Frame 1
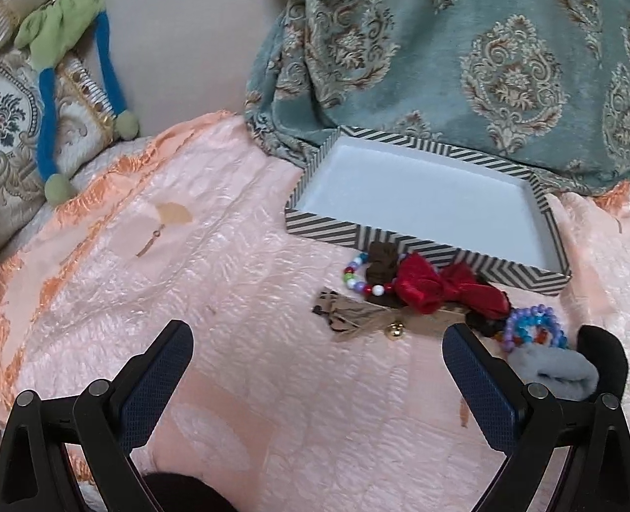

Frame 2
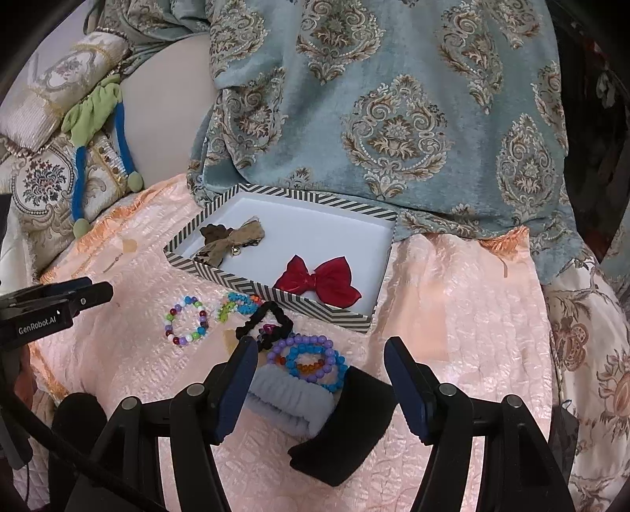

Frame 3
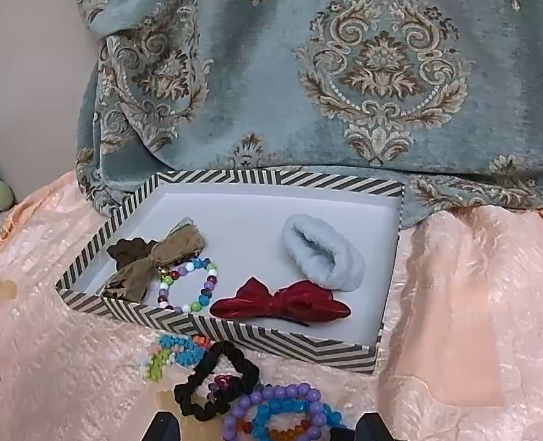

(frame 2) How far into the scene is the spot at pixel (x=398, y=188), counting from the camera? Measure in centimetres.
around 42.2 cm
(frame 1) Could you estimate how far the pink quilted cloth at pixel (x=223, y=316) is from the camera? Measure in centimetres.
around 25.8 cm
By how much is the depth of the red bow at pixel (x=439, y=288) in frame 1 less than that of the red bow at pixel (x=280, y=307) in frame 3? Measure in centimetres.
6.7 cm
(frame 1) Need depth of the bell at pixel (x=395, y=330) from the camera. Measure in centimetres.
around 24.3 cm
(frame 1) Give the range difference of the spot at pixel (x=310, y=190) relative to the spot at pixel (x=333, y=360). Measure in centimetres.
around 14.6 cm
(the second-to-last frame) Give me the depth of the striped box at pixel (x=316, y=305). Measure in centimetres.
around 26.9 cm
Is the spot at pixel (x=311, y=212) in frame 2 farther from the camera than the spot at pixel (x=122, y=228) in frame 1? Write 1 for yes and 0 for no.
1
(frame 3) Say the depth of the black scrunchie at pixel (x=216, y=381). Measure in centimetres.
around 25.7 cm
